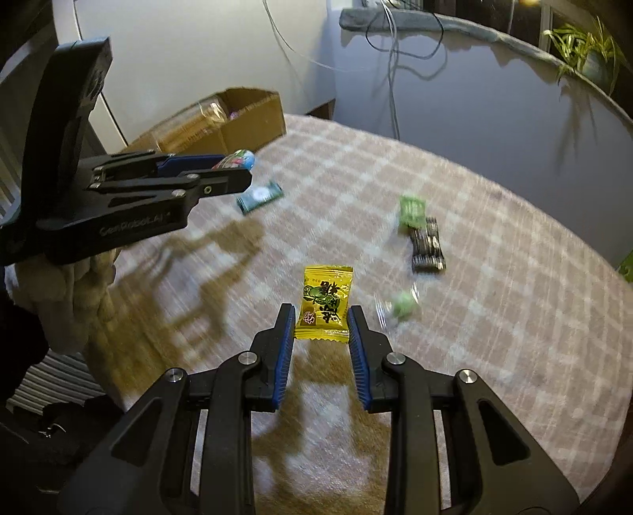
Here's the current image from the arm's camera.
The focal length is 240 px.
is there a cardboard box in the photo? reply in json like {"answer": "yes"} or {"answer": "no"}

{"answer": "yes"}

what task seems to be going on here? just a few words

picking up small wrapped snacks

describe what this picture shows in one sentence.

a black gripper reaches toward a small yellow packet on a table with a checked cloth, with other small wrapped items scattered around, a second gripper on the left and an open cardboard box behind.

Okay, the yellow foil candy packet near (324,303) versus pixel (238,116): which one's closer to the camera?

The yellow foil candy packet near (324,303).

